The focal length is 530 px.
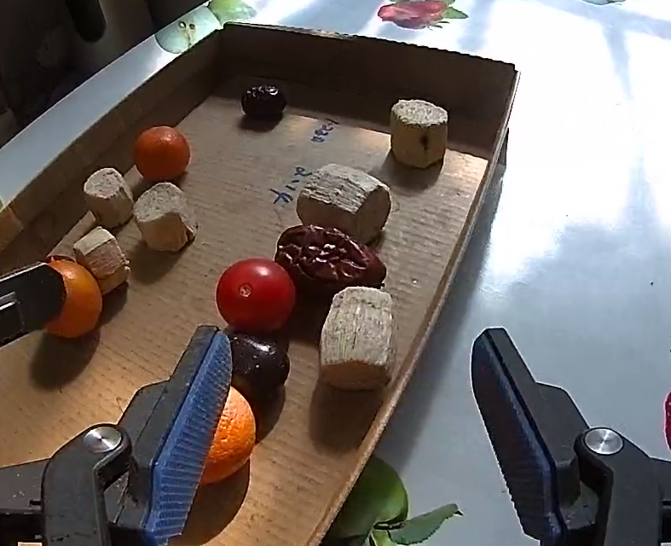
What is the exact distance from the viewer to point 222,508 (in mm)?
166

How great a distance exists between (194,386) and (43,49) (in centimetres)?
210.3

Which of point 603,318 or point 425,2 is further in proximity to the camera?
point 425,2

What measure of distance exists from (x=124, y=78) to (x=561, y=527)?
1.186 ft

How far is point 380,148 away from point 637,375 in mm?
172

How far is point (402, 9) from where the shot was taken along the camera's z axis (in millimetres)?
389

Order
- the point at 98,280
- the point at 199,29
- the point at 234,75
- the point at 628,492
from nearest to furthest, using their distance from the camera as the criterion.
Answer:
1. the point at 628,492
2. the point at 98,280
3. the point at 234,75
4. the point at 199,29

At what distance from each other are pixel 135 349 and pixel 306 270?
8.2 cm

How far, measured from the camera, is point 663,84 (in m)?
0.29

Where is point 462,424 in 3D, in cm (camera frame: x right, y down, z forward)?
(4.5, 5.5, 17.8)

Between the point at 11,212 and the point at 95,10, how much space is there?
5.699 feet

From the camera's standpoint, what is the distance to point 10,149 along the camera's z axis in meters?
0.28

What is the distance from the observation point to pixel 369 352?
17.1 centimetres

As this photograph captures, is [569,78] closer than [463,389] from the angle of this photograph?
No

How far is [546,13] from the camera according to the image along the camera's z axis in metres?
0.36

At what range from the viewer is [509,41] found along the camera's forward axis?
33.9cm

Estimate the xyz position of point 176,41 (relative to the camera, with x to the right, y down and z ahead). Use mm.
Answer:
(-122, -171, 354)

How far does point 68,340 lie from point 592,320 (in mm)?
225

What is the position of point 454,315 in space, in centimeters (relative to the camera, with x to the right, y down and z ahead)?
(4.7, 1.8, 20.7)

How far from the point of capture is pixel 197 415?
0.10 metres

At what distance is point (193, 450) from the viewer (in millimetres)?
92

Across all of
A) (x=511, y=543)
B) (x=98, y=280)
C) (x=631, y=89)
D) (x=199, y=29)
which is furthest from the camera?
(x=199, y=29)

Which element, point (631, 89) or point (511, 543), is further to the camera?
point (631, 89)
